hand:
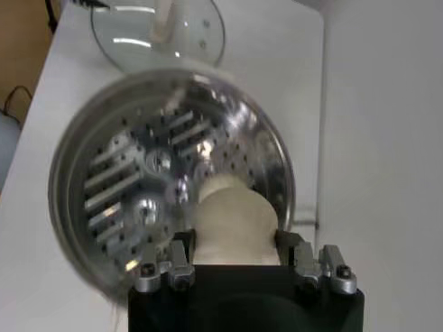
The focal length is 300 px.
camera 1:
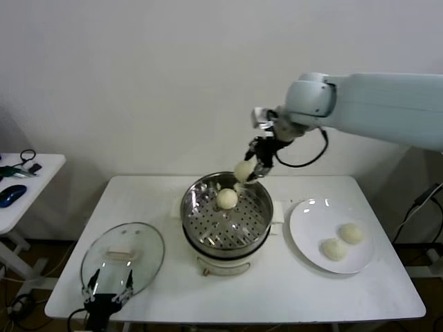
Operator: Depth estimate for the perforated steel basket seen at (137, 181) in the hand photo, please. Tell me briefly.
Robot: Roughly 40.7 centimetres.
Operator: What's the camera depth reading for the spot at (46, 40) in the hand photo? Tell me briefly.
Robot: Around 129.6 centimetres.
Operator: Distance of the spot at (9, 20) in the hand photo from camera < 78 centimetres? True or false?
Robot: False.
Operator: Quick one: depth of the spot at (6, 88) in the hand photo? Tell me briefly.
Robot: The camera is 119.4 centimetres from the spot at (6, 88) in the hand photo.
